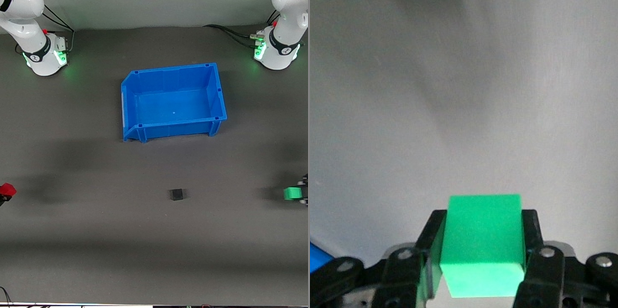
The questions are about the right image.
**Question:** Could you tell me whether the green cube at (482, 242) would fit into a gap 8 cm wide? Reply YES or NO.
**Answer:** YES.

